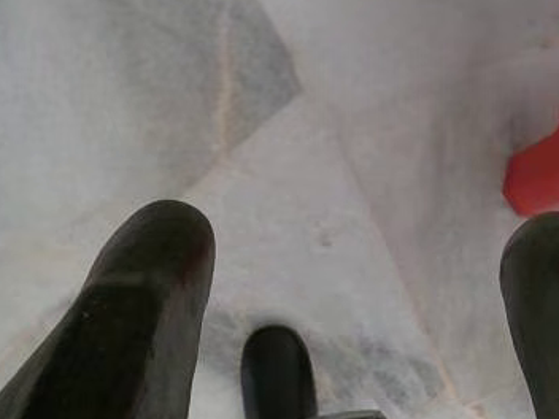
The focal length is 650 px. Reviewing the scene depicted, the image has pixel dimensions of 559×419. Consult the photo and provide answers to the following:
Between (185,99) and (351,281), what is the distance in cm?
25.7

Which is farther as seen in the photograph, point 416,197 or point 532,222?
point 416,197

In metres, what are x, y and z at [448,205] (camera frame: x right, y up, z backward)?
(0.176, 0.003, -0.672)

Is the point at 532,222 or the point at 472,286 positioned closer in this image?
the point at 532,222

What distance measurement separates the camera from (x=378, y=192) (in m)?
0.674

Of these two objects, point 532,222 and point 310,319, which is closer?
point 532,222

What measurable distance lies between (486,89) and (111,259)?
659 mm

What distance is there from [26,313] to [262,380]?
0.252 metres

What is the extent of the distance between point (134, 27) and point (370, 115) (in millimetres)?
264

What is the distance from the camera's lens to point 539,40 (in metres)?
0.689

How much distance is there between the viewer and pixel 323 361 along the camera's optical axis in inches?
25.98

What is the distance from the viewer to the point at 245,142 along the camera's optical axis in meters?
0.681

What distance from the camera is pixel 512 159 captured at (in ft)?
2.194

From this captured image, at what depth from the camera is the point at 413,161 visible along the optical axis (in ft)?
2.221

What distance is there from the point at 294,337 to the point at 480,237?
219 millimetres

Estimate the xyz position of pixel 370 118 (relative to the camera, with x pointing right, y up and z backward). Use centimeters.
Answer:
(9.6, 9.5, -68.1)

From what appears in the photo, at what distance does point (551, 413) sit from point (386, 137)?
60.9cm

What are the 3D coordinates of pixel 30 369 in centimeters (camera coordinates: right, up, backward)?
(-2.4, -1.6, -6.5)

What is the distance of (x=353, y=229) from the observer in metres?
0.671

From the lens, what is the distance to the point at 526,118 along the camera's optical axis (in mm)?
681

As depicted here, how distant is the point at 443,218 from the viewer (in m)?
0.671
